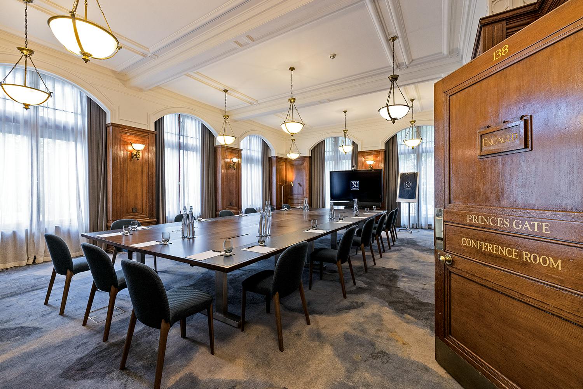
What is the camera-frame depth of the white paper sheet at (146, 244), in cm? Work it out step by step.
Opposite edges: (132, 246), (158, 241)
Real span across the line of sight ≈ 24.5 cm
Span in pixels = √((158 - 132)² + (246 - 241)²) = 26 px
Focal length ≈ 250 px
Depth = focal length · real span / span in pixels = 250 · 24.5 / 26 = 235.6 cm
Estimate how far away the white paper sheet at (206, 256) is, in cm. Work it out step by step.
Opposite edges: (190, 259), (221, 251)
Real span across the line of sight ≈ 25.1 cm
Span in pixels = √((221 - 190)² + (259 - 251)²) = 32 px
Depth = focal length · real span / span in pixels = 250 · 25.1 / 32 = 196.1 cm
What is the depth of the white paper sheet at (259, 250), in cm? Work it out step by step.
Opposite edges: (241, 250), (276, 248)
Real span across the line of sight ≈ 30.3 cm
Span in pixels = √((276 - 241)² + (250 - 248)²) = 35 px
Depth = focal length · real span / span in pixels = 250 · 30.3 / 35 = 216.4 cm
